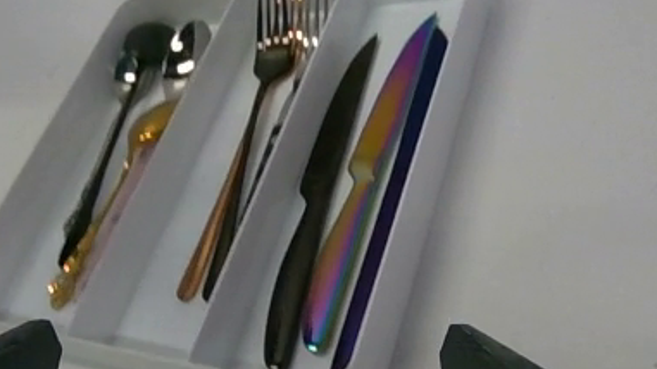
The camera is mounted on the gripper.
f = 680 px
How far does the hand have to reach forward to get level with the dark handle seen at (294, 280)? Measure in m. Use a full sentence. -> Moving straight along its axis, the tool tip reaches the level of the dark handle seen at (294, 280) after 0.122 meters.
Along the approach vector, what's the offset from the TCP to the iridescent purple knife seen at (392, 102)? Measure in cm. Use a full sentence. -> Ignoring sideways offset, the iridescent purple knife seen at (392, 102) is ahead of the fingertips along the approach axis by 21.9 centimeters.
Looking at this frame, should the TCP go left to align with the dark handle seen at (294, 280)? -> no
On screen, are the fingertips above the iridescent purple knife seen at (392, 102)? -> No.
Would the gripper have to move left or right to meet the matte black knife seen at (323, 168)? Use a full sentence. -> To reach the matte black knife seen at (323, 168), the hand has to go right.
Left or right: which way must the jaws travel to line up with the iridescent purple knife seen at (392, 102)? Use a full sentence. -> With the gripper as reference, the iridescent purple knife seen at (392, 102) sits to the right.
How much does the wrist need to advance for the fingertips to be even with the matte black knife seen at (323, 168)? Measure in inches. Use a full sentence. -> Moving straight along its axis, the tool tip reaches the level of the matte black knife seen at (323, 168) after 7.3 inches.
